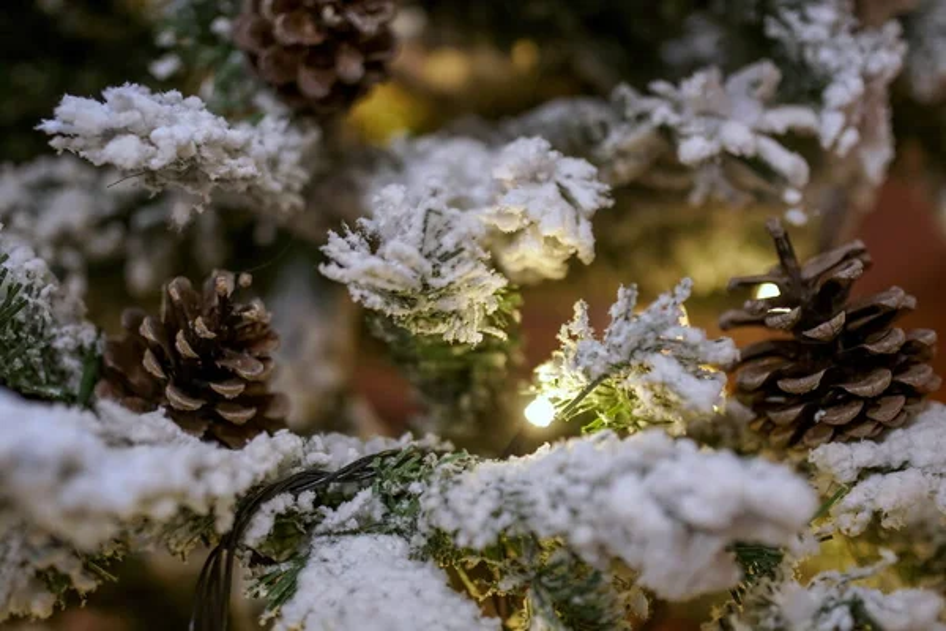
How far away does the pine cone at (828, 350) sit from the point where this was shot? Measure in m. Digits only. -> 0.348
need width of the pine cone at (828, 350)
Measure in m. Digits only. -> 0.050
